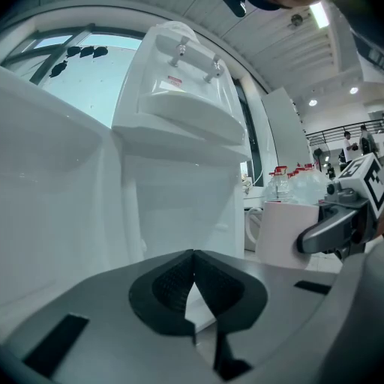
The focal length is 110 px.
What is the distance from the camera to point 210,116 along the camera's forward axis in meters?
0.16

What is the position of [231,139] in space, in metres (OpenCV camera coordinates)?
(0.083, -0.108, 0.216)

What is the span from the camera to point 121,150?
5.46 inches

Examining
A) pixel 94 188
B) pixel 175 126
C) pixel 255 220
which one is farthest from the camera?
pixel 255 220

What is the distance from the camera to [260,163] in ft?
4.98

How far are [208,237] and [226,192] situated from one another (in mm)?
169

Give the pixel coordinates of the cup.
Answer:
(285, 233)

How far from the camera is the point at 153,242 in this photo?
322 millimetres

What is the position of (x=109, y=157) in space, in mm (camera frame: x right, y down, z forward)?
(-99, -42, 117)

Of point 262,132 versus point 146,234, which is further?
point 262,132

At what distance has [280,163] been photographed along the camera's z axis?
1303 mm

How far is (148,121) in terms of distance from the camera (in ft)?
0.42

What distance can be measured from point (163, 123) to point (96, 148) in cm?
8.9

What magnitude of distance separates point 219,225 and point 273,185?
2.674 feet

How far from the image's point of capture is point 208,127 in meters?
0.17

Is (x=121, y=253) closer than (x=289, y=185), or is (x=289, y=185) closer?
(x=121, y=253)

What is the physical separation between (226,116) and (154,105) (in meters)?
0.12

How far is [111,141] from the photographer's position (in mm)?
116
